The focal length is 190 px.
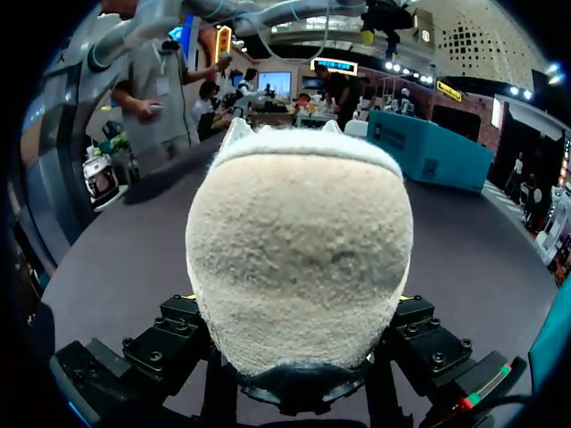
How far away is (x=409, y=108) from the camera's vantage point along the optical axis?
337.6 centimetres

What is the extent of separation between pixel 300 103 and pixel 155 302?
124.50 inches

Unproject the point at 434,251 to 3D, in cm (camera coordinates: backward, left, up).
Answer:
(-17.9, -16.3, -3.9)

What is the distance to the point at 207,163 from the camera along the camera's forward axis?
1.290 feet

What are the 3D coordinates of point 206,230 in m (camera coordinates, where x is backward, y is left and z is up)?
(-0.051, 0.027, -0.003)

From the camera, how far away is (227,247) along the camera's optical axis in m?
0.05

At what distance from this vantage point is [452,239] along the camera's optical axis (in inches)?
7.80

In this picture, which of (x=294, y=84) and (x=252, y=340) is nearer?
(x=252, y=340)

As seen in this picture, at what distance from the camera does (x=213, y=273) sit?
5.3 centimetres

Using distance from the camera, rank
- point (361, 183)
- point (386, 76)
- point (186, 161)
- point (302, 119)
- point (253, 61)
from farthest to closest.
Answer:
point (253, 61) → point (386, 76) → point (302, 119) → point (186, 161) → point (361, 183)

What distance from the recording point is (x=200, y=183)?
301mm

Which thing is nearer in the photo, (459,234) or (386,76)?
(459,234)

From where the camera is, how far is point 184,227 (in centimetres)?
19.7

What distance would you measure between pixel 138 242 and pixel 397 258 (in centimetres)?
25.3

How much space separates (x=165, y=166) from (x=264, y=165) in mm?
512

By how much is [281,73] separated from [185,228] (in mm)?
6287

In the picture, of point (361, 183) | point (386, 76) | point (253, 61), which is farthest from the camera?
point (253, 61)

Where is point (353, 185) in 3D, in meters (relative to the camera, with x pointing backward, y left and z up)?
(-0.049, -0.015, 0.009)

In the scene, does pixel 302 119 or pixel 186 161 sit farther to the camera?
pixel 302 119

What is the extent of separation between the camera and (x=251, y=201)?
4.9 cm

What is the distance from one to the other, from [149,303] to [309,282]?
153 mm

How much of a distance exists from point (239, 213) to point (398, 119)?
51.1 centimetres

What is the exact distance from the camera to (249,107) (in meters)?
2.85
